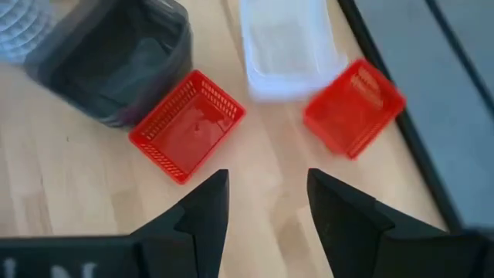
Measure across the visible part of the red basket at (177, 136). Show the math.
Physical span ≈ 16.0 cm
Opposite edges: (154, 162), (219, 88)
Span in pixels = √((219 − 154)² + (162 − 88)²) = 98 px
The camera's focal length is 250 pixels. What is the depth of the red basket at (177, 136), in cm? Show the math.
Depth = focal length × physical span / span in pixels = 250 × 16.0 / 98 = 40.8 cm
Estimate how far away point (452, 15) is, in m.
1.35
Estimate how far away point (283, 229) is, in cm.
43.3
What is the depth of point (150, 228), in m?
0.06
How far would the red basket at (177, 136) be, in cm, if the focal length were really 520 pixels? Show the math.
Depth = focal length × physical span / span in pixels = 520 × 16.0 / 98 = 84.9 cm
